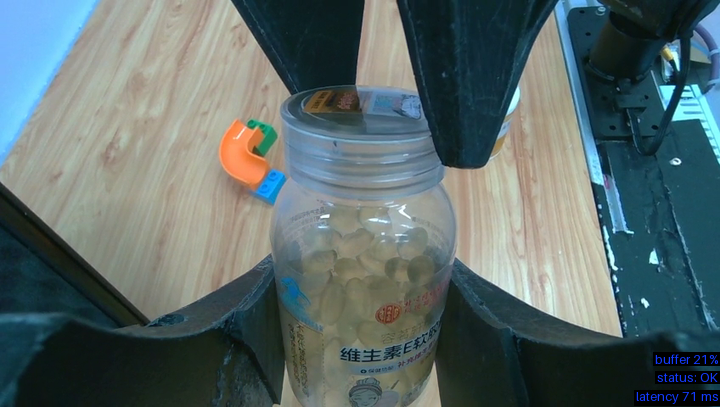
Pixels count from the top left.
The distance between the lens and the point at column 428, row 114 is 68 millimetres.
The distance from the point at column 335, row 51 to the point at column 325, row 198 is 46 millimetres.
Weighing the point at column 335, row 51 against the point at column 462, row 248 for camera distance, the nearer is the point at column 335, row 51.
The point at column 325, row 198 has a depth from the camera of 75 millimetres.
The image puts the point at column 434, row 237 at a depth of 83 millimetres.
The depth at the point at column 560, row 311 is 315 millimetres.
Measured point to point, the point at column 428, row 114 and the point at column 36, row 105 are 666 millimetres apart.
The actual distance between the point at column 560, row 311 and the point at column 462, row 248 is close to 98 millimetres.
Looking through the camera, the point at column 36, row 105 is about 514 millimetres away.
